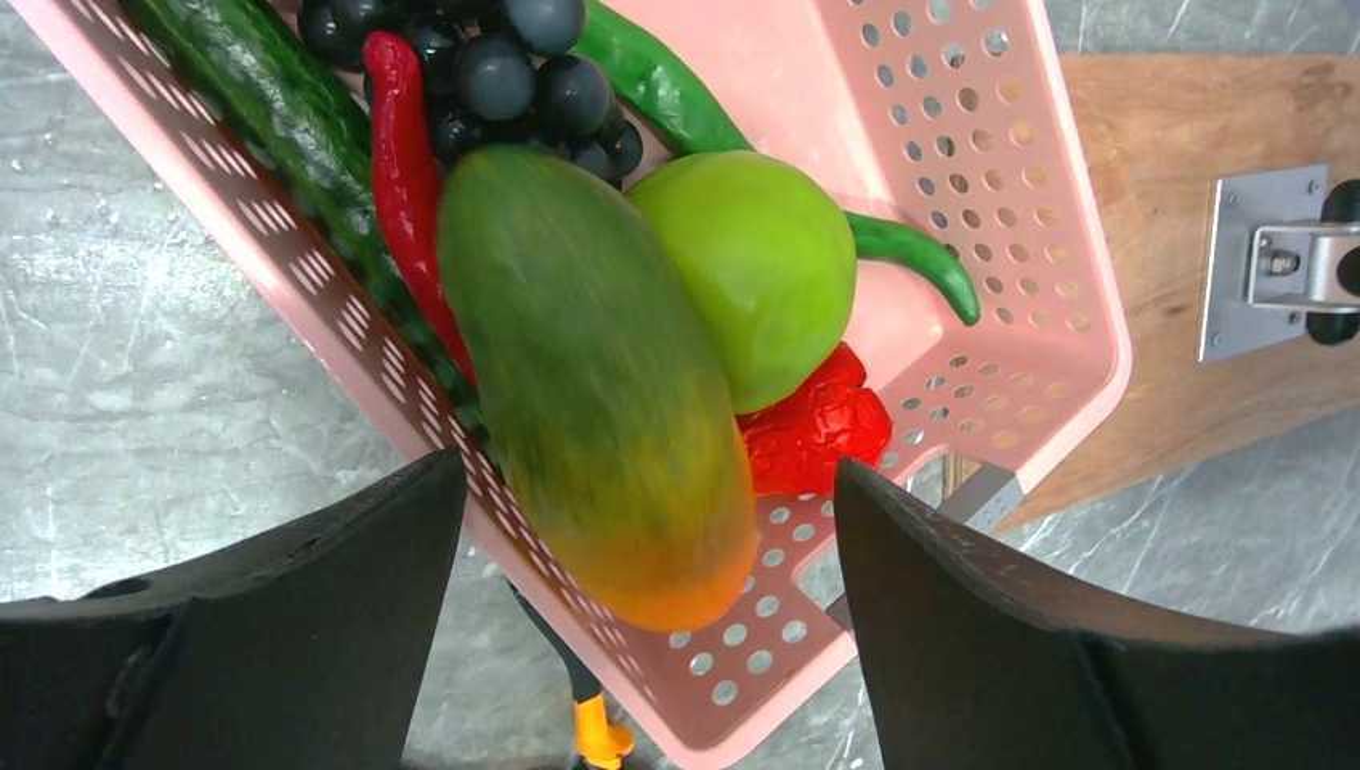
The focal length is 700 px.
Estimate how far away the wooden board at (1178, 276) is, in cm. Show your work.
Actual size ≈ 22.1 cm
Edges: (1178, 55), (1178, 467)
Size in pixels = 467 - 55 = 412 px
Distance = focal length · actual size / size in pixels = 700 · 22.1 / 412 = 37.5 cm
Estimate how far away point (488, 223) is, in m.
0.137
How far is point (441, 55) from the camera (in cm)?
15.6
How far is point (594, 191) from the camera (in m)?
0.144
